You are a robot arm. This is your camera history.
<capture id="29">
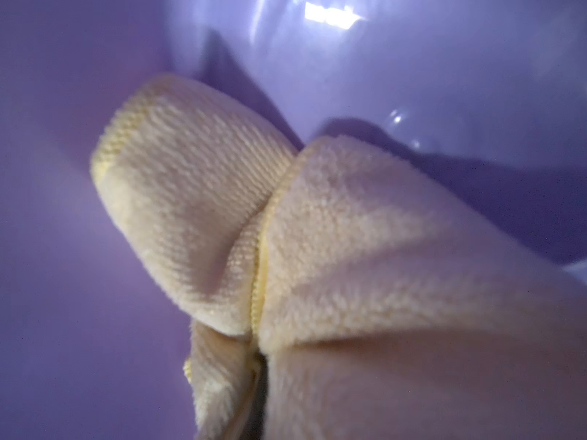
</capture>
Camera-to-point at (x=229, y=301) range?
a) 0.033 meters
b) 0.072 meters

b)

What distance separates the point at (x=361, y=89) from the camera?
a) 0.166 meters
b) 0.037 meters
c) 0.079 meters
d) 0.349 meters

c)

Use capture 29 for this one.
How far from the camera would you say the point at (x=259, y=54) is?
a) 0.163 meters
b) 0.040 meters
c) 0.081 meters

c)

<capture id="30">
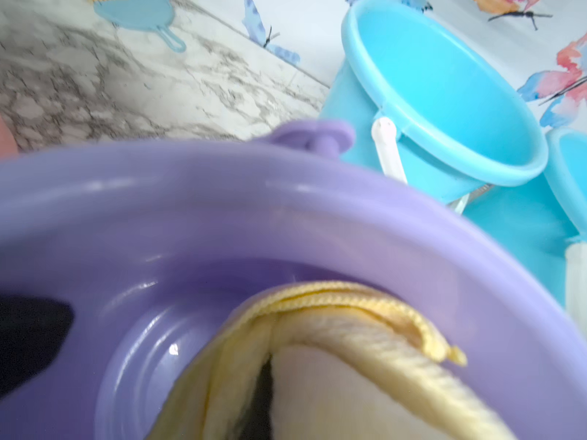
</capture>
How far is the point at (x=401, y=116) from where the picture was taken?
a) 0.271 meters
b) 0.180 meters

b)

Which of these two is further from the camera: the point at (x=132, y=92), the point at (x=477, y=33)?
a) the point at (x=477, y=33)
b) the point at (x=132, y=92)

a)

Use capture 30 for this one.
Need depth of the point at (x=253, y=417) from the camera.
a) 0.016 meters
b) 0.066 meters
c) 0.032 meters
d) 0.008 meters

b)

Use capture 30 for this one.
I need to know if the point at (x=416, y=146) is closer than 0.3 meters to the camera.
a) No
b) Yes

b)

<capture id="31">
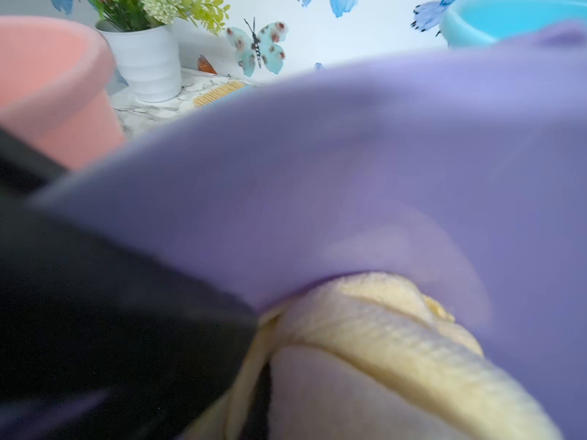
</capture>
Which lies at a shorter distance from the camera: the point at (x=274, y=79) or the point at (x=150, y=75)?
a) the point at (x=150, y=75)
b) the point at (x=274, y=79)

a)

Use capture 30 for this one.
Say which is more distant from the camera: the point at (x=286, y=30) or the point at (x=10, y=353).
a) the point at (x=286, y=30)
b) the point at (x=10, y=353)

a)

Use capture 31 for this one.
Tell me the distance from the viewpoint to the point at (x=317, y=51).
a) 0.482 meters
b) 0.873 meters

a)

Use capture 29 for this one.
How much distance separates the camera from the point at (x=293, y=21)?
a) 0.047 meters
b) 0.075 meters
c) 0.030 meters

b)

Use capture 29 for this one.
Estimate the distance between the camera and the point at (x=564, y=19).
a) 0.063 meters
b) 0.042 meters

a)

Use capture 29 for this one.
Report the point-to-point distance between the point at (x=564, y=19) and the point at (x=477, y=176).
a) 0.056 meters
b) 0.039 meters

b)

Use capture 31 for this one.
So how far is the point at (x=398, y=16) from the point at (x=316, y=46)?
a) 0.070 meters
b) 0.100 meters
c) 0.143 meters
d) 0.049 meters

c)

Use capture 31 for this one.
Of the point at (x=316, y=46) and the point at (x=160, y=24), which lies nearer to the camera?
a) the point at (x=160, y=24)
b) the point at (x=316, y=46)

a)

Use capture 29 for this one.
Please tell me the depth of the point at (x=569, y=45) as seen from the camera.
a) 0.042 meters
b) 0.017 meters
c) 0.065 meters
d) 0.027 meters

c)

